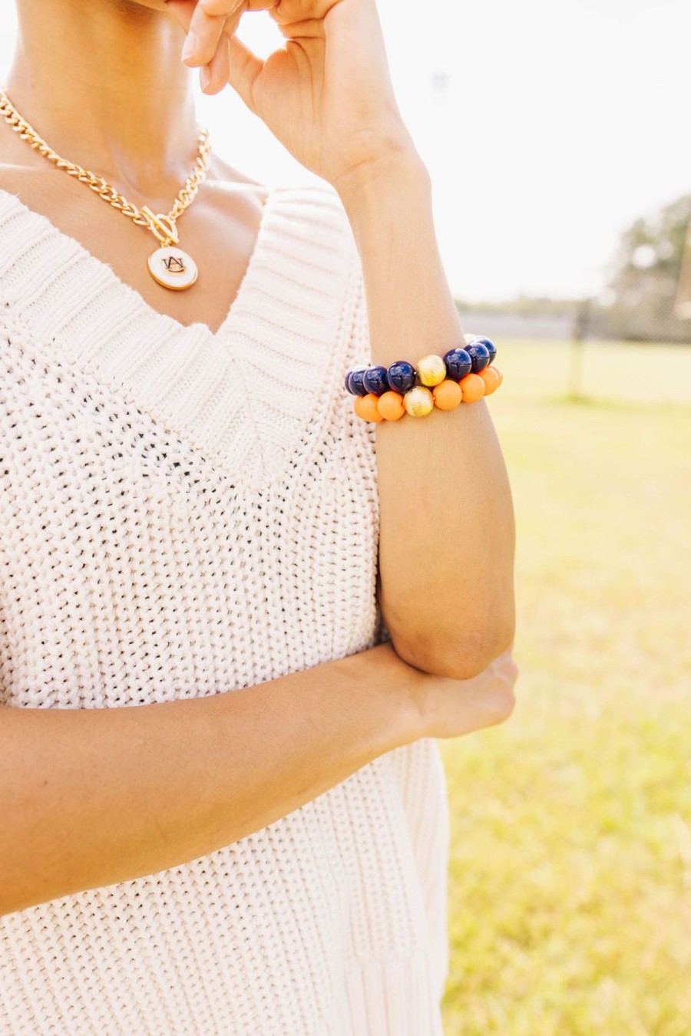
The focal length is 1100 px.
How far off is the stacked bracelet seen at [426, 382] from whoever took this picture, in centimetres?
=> That's 55.8 centimetres.
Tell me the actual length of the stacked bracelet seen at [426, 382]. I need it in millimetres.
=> 75 millimetres end to end.
